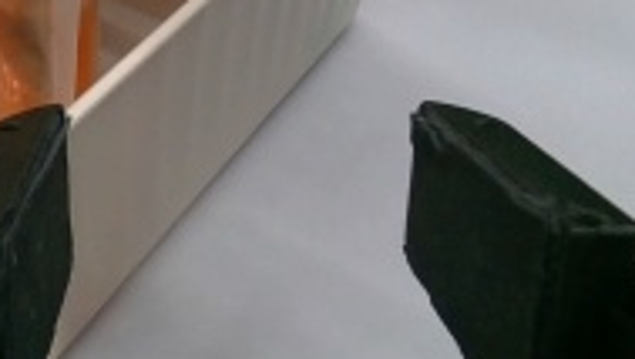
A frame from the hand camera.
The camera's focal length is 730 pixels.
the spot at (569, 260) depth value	2.9 inches.
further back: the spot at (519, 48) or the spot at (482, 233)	The spot at (519, 48).
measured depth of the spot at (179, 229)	8.6 inches.
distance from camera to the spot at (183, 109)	6.6 inches.
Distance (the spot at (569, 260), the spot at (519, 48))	9.3 inches.
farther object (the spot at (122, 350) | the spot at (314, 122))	The spot at (314, 122).
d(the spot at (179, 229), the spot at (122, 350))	1.6 inches.
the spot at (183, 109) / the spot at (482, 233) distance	3.9 inches.
